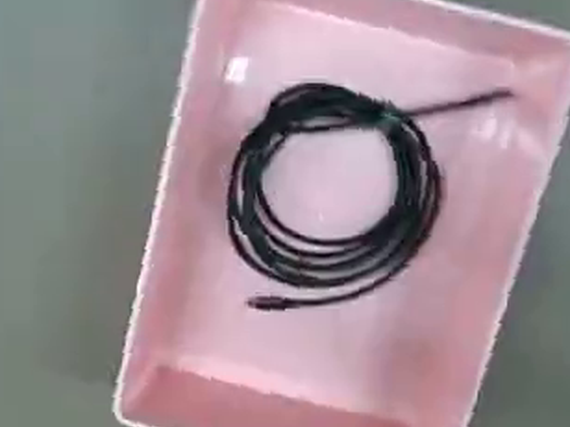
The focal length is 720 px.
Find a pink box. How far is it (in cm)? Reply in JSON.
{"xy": [358, 389], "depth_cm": 60.4}
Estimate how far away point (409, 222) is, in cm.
56.9
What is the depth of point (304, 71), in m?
0.554
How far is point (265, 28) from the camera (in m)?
0.548
